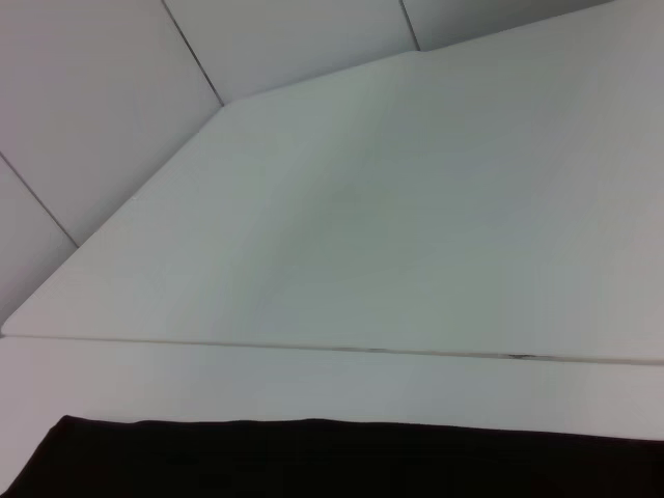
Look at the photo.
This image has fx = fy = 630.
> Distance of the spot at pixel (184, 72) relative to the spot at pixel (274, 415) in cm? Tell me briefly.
Somewhere around 82.8 cm.
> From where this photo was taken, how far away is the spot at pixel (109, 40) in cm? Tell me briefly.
Somewhere near 100.8 cm.
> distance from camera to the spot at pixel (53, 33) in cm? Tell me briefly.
93.2 cm or so.
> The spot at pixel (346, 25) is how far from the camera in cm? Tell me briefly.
Roughly 100.8 cm.
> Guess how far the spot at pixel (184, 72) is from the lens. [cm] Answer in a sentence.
The camera is 112.9 cm from the spot at pixel (184, 72).
